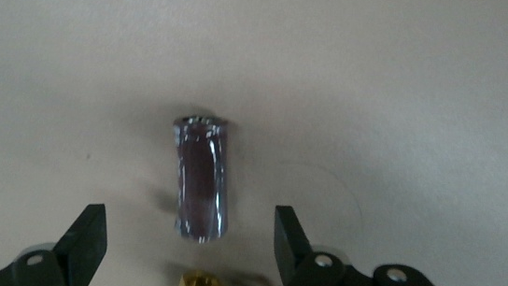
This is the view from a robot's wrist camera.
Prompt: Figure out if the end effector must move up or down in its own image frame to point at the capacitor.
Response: up

